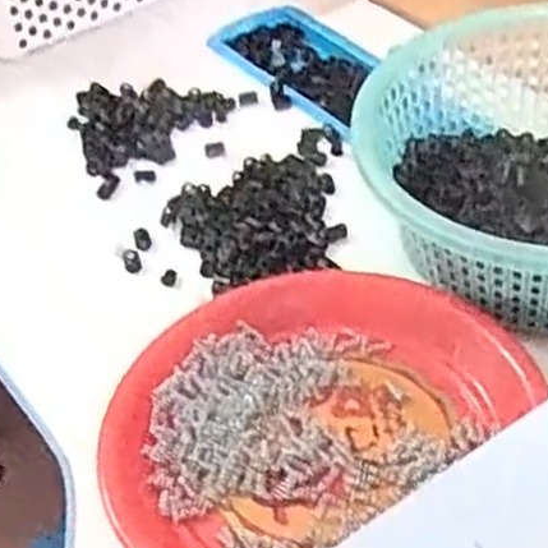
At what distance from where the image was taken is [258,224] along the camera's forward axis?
630mm

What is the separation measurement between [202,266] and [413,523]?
27.0cm

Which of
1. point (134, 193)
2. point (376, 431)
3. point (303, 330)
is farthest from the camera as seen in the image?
point (134, 193)

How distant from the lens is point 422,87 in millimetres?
626

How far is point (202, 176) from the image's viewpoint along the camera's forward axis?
2.228 feet

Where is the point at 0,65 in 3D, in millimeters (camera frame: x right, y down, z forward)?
(-223, -167, 824)

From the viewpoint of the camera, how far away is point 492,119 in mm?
651

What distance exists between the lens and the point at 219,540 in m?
0.47

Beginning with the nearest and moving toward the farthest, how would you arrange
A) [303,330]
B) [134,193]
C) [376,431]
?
[376,431] < [303,330] < [134,193]

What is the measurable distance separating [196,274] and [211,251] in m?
0.02

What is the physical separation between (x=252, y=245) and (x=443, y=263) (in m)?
0.13

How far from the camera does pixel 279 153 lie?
0.69 m

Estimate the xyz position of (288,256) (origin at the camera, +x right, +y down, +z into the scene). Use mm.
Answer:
(9, -10, 608)

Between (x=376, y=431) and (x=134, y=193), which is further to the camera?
(x=134, y=193)

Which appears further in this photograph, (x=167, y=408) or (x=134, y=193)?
(x=134, y=193)

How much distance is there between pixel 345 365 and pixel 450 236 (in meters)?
0.09

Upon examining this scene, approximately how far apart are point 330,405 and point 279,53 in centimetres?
38.9

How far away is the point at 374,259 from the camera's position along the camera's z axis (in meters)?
0.61

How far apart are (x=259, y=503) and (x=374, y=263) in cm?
18.9

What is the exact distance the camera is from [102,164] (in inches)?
27.50

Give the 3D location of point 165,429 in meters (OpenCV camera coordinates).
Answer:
(-0.058, 0.083, 0.508)

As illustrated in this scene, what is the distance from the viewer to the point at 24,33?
0.80m
